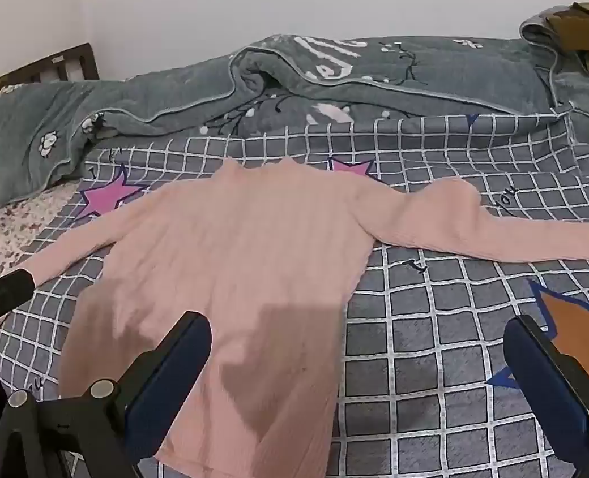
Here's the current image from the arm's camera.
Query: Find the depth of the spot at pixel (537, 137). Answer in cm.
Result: It's about 50.4 cm away.
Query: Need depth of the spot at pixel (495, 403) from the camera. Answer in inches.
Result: Maybe 9.2 in.
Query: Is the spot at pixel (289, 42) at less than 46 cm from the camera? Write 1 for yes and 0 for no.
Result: 0
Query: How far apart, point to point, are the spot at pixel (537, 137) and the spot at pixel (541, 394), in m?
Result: Best guess: 0.619 m.
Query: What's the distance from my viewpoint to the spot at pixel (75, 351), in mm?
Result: Around 321 mm.
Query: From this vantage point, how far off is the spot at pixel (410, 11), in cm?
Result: Its depth is about 77.0 cm.
